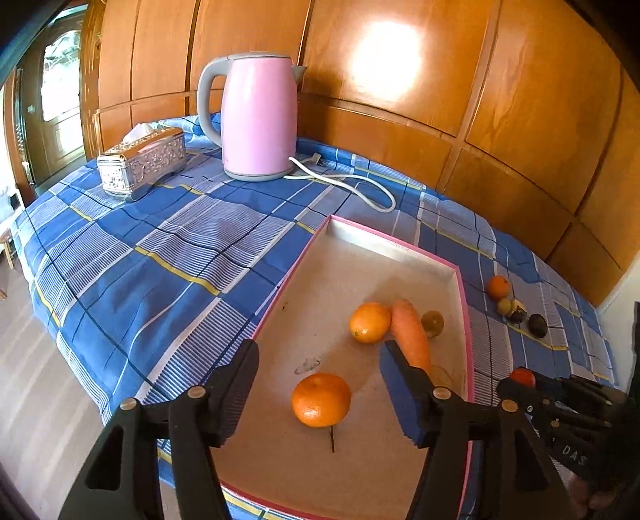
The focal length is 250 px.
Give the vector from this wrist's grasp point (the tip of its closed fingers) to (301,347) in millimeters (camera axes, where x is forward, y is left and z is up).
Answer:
(74, 13, -24)

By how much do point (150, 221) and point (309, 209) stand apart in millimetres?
248

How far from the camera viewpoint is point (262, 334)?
0.615ft

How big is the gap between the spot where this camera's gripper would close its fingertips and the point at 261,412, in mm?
81

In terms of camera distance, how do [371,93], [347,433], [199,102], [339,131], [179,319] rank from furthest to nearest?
[339,131], [371,93], [199,102], [179,319], [347,433]

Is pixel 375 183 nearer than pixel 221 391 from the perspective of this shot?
No

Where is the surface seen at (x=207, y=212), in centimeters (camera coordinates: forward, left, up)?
(33.1, 16.4, 9.9)

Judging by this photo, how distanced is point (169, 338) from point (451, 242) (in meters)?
0.443

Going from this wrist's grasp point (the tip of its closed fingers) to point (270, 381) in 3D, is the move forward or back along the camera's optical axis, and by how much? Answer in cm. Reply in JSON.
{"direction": "forward", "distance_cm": 4.8}

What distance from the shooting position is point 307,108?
0.478 m

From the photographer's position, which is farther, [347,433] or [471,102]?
[471,102]

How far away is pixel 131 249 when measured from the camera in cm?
25.6

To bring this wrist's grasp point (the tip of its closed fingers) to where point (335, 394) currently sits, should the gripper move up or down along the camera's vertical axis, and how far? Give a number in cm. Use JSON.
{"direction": "down", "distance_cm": 4.1}

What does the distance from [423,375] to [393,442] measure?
0.115 meters

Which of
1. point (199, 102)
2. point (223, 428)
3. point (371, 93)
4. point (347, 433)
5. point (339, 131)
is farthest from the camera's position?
point (339, 131)

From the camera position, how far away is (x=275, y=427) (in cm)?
15.3

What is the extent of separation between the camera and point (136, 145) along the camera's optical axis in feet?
0.991

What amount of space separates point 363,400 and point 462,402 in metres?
0.125

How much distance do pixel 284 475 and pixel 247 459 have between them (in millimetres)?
28

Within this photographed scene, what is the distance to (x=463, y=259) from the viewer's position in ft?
1.197

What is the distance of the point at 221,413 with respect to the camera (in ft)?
0.219

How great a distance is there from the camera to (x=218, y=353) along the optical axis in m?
0.190

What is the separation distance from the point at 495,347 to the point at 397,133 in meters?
0.459

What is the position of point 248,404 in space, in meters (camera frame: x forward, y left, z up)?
(0.161, 0.051, -0.094)

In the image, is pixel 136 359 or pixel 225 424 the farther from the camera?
pixel 136 359

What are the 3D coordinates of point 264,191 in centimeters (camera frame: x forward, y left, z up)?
(39.4, 9.0, 14.9)

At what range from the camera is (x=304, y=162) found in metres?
0.507
